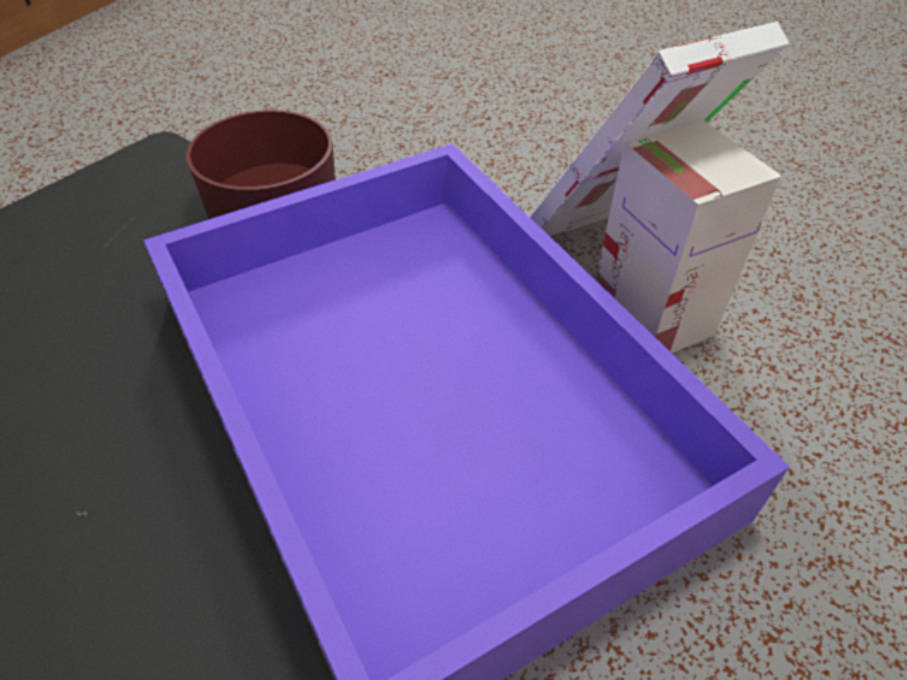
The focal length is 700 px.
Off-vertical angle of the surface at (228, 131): 3°
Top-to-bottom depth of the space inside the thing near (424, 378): 3 cm
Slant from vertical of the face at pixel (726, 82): 30°
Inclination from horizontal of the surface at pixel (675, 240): 90°
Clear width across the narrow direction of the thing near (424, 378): 15 cm
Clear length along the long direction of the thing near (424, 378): 22 cm
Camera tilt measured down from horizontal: 48°
